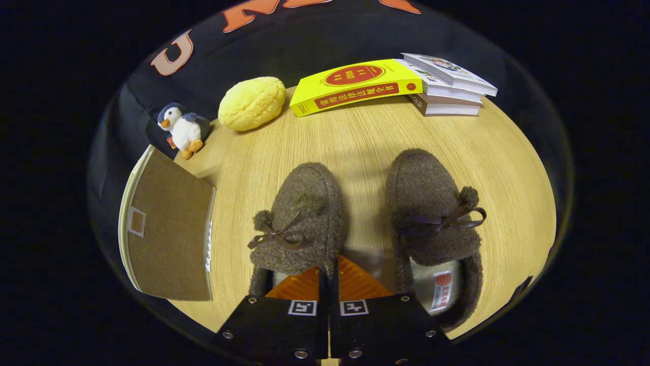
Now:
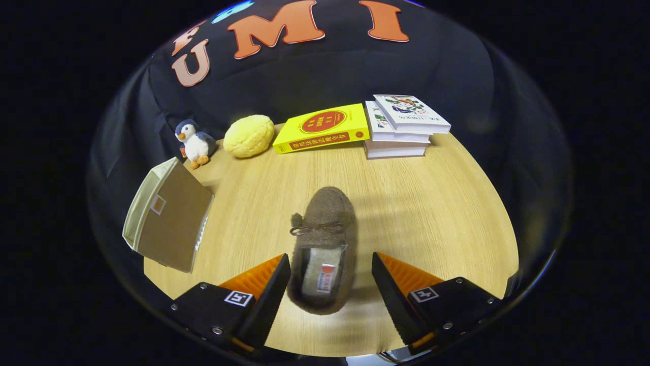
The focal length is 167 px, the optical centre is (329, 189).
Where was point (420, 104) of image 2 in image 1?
[456, 66]
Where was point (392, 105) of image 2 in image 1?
[432, 63]
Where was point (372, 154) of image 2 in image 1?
[430, 109]
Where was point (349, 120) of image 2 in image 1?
[390, 72]
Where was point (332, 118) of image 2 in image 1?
[365, 70]
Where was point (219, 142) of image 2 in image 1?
[214, 122]
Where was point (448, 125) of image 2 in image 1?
[494, 88]
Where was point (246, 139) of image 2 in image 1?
[250, 103]
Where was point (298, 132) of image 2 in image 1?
[323, 87]
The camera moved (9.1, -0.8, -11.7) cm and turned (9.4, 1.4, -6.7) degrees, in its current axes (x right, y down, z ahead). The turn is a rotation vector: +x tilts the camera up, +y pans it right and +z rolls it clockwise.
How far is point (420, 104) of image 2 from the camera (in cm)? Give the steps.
In image 1: (456, 66)
Lens distortion: too large to triangulate
Depth: about 37.7 cm
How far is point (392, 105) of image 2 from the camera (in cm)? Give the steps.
In image 1: (432, 63)
Lens distortion: too large to triangulate
Depth: about 37.8 cm
